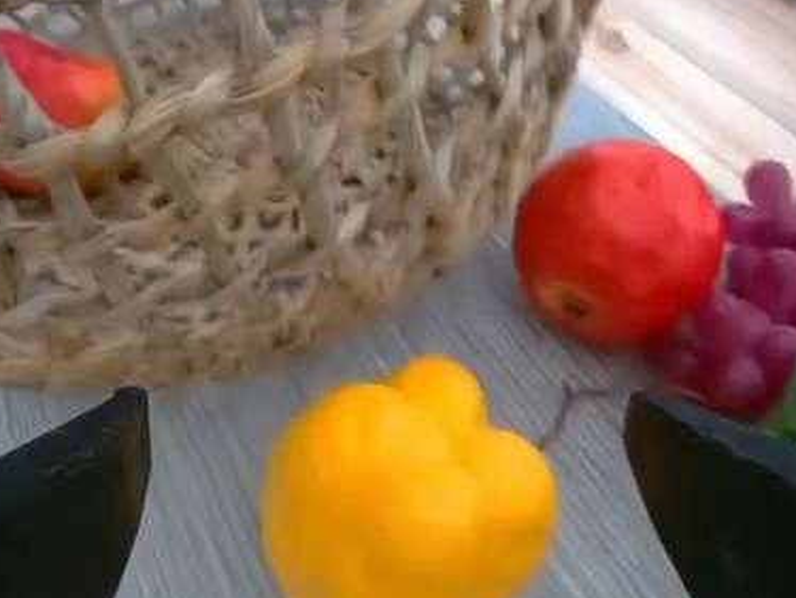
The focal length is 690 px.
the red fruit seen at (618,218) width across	73 mm
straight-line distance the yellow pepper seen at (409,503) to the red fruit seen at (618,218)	129 mm
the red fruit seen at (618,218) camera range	230 mm
